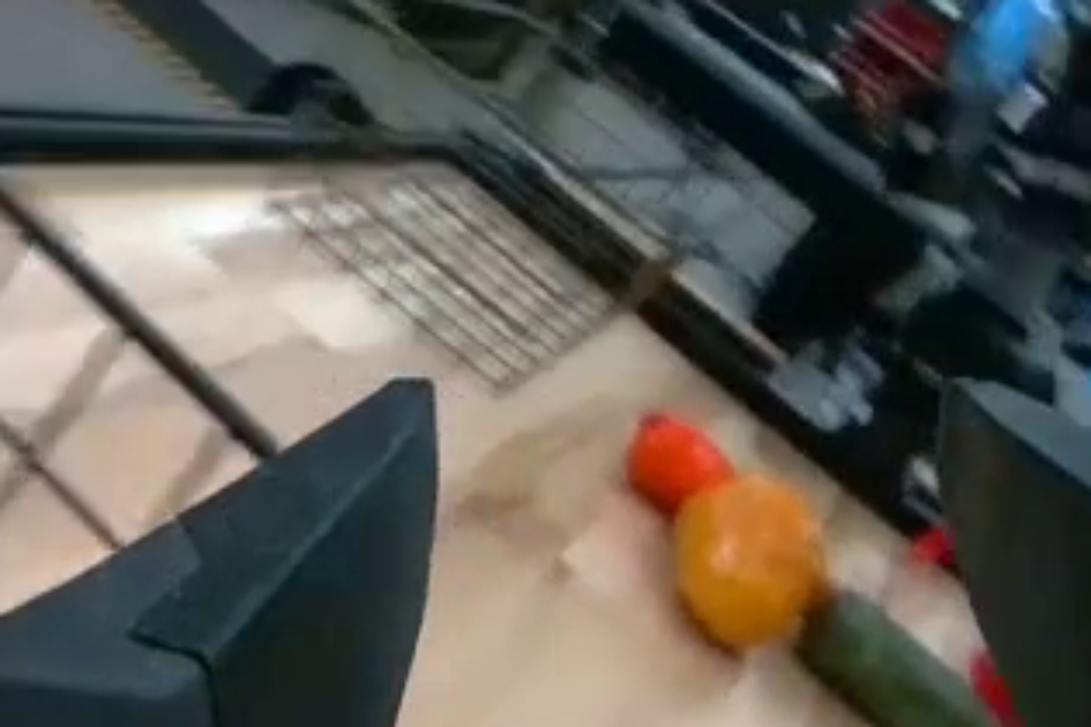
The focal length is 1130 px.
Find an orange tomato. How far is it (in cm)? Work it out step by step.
Location: (746, 531)
Edges: (749, 479), (749, 645)
Size in pixels = 645 - 479 = 166 px
Physical size ≈ 6.9 cm
Depth = focal length × physical size / size in pixels = 1130 × 6.9 / 166 = 47.0 cm
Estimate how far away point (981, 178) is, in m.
0.566
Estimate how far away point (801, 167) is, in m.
1.124
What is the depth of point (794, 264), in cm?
112.3
